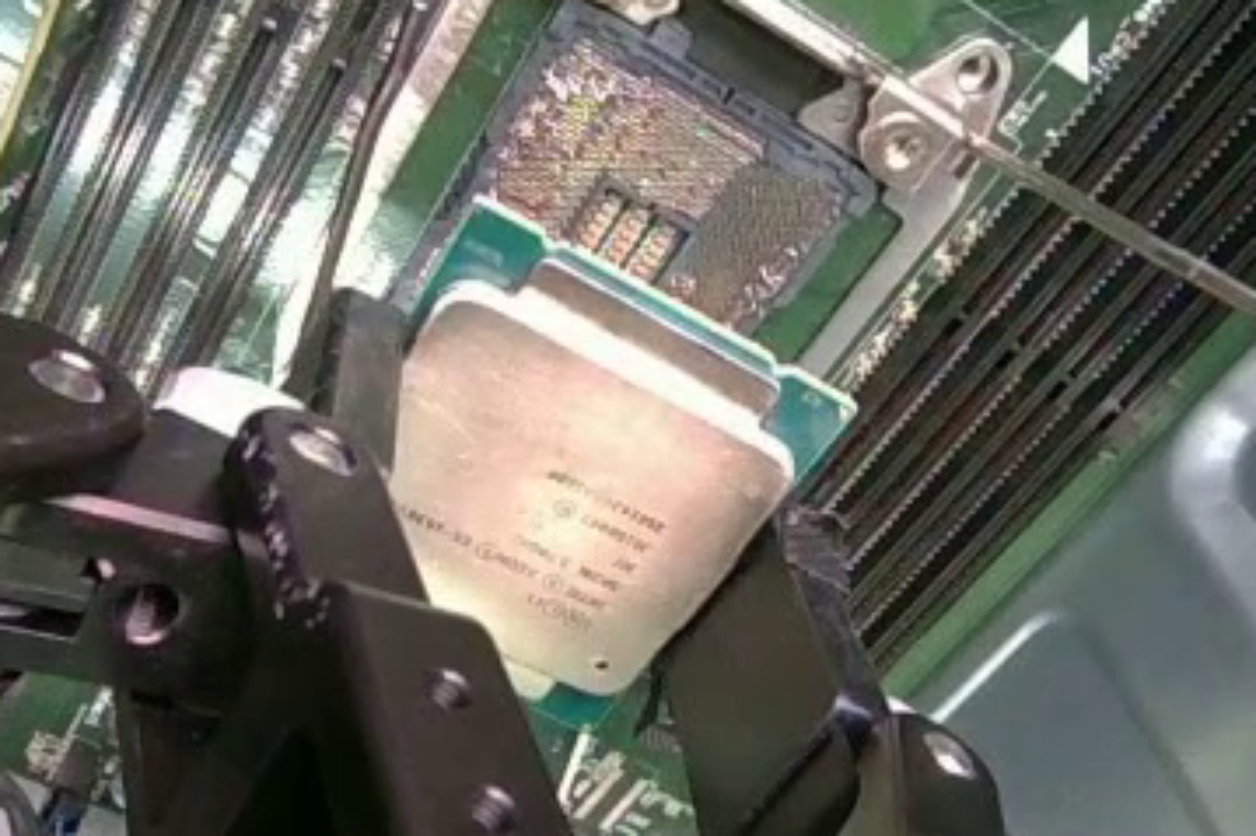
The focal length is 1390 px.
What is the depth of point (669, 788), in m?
0.26
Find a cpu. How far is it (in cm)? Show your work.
Position in the image: (600, 459)
Edges: (404, 368), (726, 573)
Size in pixels = sqrt((726 - 404)**2 + (573 - 368)**2) = 382 px
Actual size ~ 4.2 cm
Depth = focal length * actual size / size in pixels = 1390 * 4.2 / 382 = 15.3 cm
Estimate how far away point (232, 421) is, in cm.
12.3
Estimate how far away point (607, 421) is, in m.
0.14
